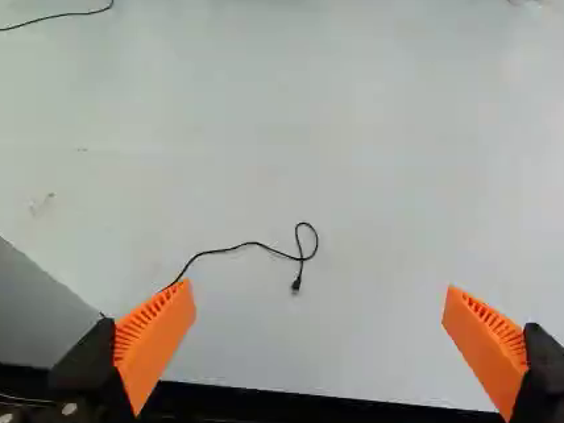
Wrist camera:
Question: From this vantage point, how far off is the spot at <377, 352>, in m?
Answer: Looks like 0.957 m.

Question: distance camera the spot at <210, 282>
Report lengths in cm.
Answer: Roughly 109.1 cm.

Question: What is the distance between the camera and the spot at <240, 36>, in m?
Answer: 2.055 m, roughly.

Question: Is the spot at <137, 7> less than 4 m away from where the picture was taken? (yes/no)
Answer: yes

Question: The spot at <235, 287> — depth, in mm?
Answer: Around 1078 mm.

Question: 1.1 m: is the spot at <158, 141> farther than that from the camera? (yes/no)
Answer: yes

